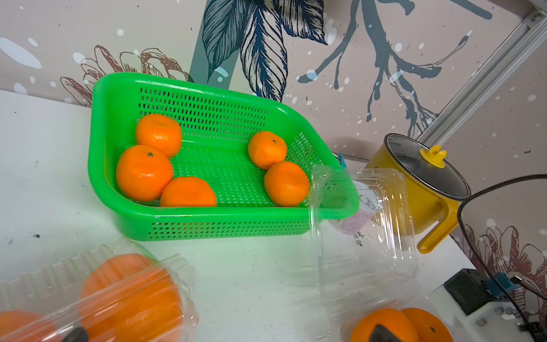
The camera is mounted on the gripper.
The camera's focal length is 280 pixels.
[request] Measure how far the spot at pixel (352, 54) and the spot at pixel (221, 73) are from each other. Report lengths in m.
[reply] approx. 0.276 m
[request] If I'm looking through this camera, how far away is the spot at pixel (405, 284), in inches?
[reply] approx. 20.2 in
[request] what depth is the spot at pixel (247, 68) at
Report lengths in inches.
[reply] approx. 22.3 in
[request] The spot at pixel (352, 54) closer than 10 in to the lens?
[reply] no
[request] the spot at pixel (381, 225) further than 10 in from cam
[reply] yes
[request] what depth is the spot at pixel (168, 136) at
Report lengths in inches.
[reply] approx. 16.3 in
